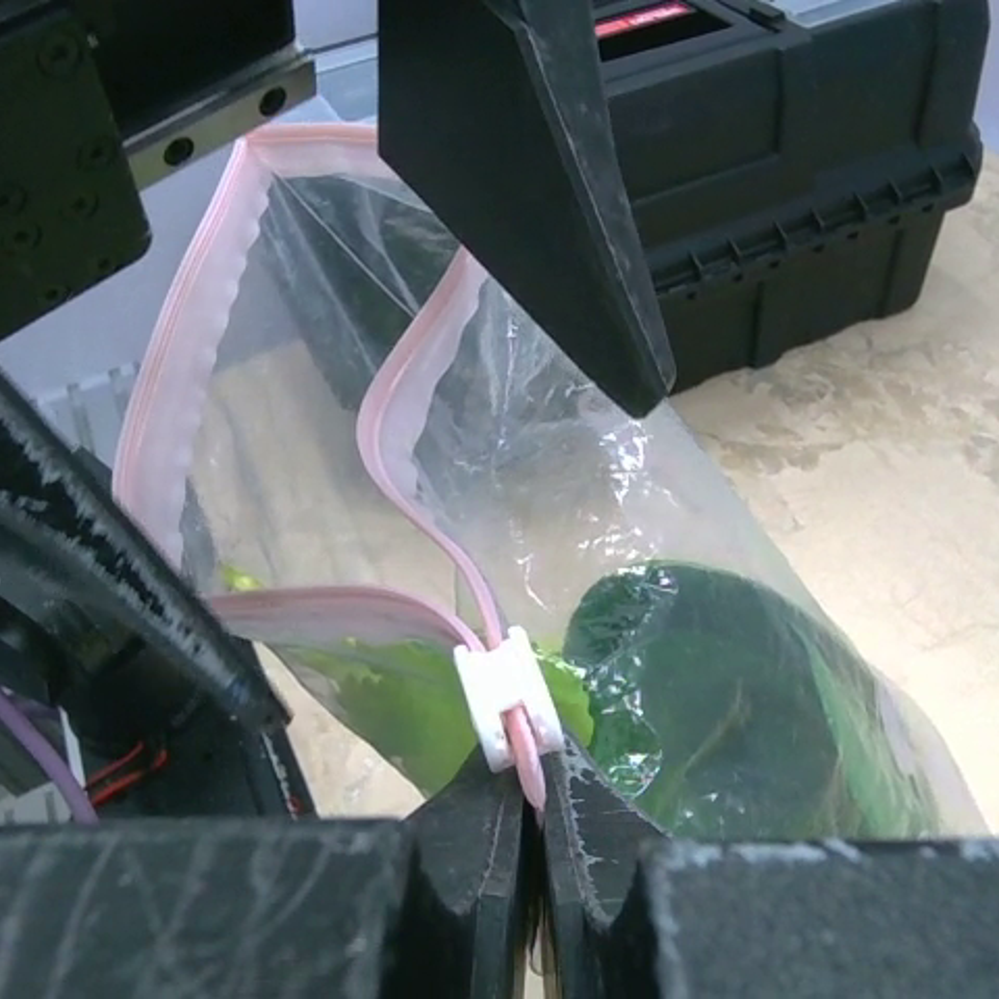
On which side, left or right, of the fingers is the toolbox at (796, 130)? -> right
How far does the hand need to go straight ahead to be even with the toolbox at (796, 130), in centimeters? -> 40.5 centimeters
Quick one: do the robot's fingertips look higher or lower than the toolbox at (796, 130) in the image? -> lower
